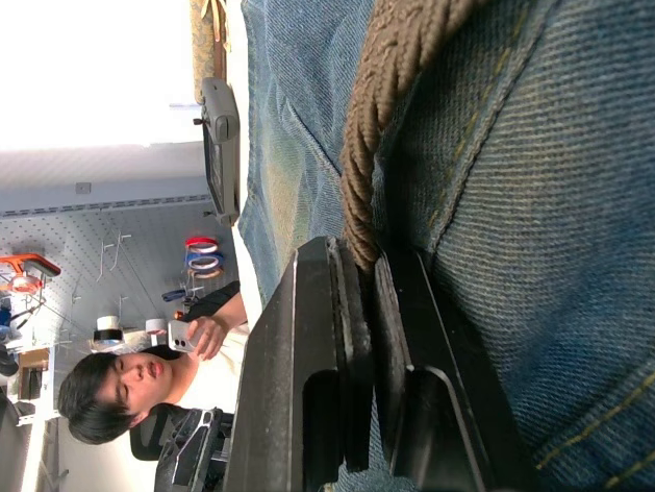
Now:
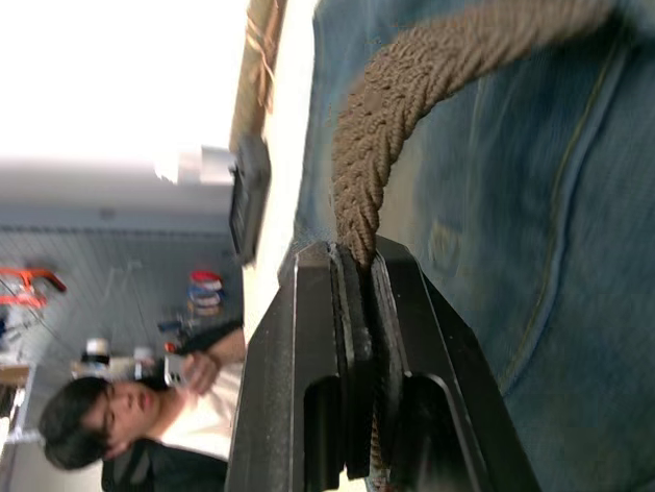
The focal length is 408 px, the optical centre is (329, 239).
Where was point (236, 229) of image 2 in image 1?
[215, 187]
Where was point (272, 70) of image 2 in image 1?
[224, 0]
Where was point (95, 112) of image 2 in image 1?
[45, 77]
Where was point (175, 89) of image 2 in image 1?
[127, 40]
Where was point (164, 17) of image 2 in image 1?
out of view
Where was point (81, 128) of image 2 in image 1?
[35, 98]
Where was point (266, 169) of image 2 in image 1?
[233, 116]
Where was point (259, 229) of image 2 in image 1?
[239, 184]
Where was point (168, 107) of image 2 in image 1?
[124, 63]
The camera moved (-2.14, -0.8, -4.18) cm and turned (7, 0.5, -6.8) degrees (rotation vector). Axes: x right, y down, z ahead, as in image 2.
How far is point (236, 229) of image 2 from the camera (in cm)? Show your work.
Same point in image 1: (215, 187)
Lens distortion: small
With the camera's turn undone = (215, 187) rotated by (-7, -0.5, 6.8) degrees = (216, 224)
Shift in x = 216 - 236 = -20 px
Pixels from centre = 216 - 329 = -113 px
Depth = (focal length * move right - pixels from centre * move ahead) / shift = (408 * (-2.14) - (-113) * (-4.18)) / (-20) = (-873.12 - 472.34) / (-20) = -1345.46 / (-20) = 67.3 cm
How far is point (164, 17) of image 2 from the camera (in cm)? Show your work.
Same point in image 1: out of view, so can't triangulate
Depth: about 61.5 cm
